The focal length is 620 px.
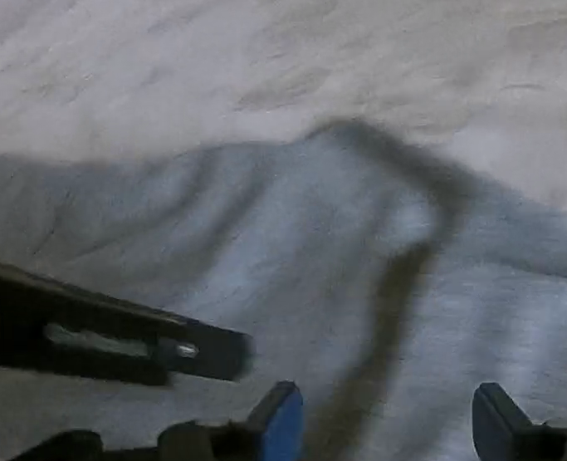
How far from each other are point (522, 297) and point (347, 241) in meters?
0.088

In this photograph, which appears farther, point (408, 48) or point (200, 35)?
point (200, 35)

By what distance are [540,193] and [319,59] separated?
190 mm

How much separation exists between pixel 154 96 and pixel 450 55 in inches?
8.33

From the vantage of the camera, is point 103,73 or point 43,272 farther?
point 103,73

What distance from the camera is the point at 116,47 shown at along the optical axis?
1.699ft

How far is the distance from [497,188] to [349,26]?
0.194m

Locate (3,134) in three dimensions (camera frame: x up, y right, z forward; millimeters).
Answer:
(80, -236, 480)

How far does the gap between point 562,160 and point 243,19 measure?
29.4 centimetres

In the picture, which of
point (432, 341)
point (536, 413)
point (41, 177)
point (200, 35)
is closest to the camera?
point (536, 413)

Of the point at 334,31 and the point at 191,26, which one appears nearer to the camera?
the point at 334,31

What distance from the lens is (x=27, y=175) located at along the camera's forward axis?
0.427 meters

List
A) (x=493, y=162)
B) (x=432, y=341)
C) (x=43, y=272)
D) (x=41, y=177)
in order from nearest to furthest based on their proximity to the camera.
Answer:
(x=432, y=341)
(x=493, y=162)
(x=43, y=272)
(x=41, y=177)

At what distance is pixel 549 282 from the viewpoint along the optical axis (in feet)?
0.776

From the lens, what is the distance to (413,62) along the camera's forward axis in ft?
1.199

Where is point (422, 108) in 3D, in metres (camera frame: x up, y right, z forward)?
(0.068, 0.076, 0.335)

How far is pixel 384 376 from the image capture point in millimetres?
236

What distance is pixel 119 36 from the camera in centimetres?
53.1

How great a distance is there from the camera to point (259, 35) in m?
0.451

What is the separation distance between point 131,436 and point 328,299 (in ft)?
0.345

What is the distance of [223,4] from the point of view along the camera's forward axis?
509 millimetres

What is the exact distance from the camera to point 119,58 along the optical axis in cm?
50.2

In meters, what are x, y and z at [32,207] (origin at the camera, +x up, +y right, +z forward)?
(0.017, -0.171, 0.399)
